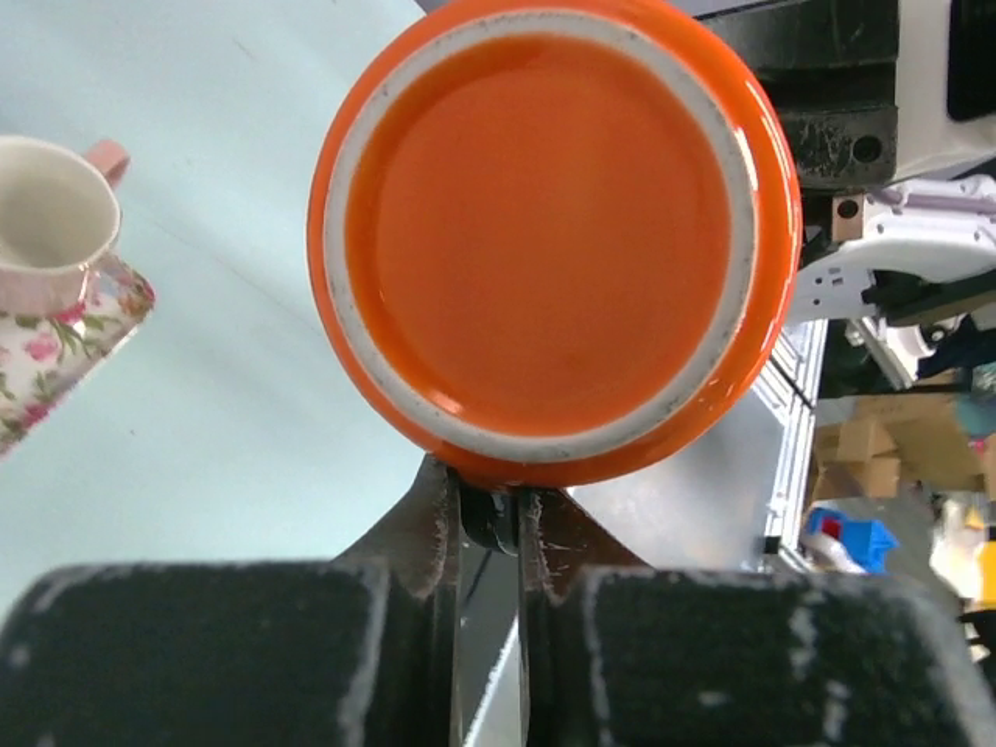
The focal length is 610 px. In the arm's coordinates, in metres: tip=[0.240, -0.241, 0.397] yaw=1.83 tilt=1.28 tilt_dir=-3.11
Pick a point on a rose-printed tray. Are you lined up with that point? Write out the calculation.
Rose-printed tray: at (47, 350)
Going straight down, the gripper lands at: (495, 450)
Error right in the image ≈ -0.106 m
Error up in the image ≈ 0.121 m
Image right, in the arm's axes = (cos(yaw), sin(yaw)) = (cos(1.83), sin(1.83)) = (-0.256, 0.967)
Image up, in the arm's axes = (-sin(yaw), cos(yaw)) = (-0.967, -0.256)
Move = error right × image right + error up × image up = -0.106 × (-0.256, 0.967) + 0.121 × (-0.967, -0.256) = (-0.090, -0.133) m
Goal = tip + move = (0.240, -0.241) + (-0.090, -0.133) = (0.150, -0.374) m
Distance to move = √((-0.090)² + (-0.133)²) = 0.161 m
Lined up (within 0.02 m)? 0.161 ≥ 0.02, so no
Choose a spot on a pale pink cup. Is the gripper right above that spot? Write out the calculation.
Pale pink cup: at (59, 210)
Going straight down, the gripper lands at: (495, 450)
Error right in the image ≈ -0.116 m
Error up in the image ≈ 0.196 m
Image right, in the arm's axes = (cos(yaw), sin(yaw)) = (cos(1.83), sin(1.83)) = (-0.256, 0.967)
Image up, in the arm's axes = (-sin(yaw), cos(yaw)) = (-0.967, -0.256)
Move = error right × image right + error up × image up = -0.116 × (-0.256, 0.967) + 0.196 × (-0.967, -0.256) = (-0.160, -0.162) m
Goal = tip + move = (0.240, -0.241) + (-0.160, -0.162) = (0.080, -0.403) m
Distance to move = √((-0.160)² + (-0.162)²) = 0.228 m
Lined up (within 0.02 m)? 0.228 ≥ 0.02, so no
